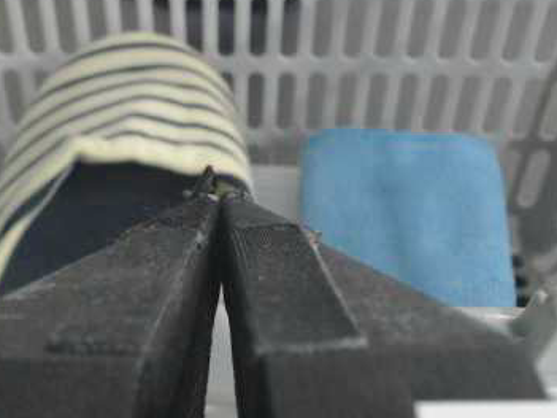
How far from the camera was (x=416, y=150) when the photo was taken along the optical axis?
0.45 metres

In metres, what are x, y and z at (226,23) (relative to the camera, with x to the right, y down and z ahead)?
(-0.026, -0.092, 0.499)

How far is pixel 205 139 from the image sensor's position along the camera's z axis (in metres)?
0.42

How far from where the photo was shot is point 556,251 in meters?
0.57

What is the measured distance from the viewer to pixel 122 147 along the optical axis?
1.321 feet

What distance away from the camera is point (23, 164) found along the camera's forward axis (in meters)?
0.42

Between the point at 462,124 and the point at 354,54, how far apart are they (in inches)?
2.98

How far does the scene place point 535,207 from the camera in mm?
573

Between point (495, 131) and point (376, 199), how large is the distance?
0.497 ft

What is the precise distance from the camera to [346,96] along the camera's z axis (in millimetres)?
531

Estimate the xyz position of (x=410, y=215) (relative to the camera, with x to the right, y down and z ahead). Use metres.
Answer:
(0.054, 0.003, 0.417)

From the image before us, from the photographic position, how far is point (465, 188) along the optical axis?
43.3cm

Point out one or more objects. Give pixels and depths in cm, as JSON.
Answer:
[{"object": "slipper", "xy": [116, 116], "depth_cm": 42.4}, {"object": "cloth", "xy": [410, 209], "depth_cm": 42.0}]
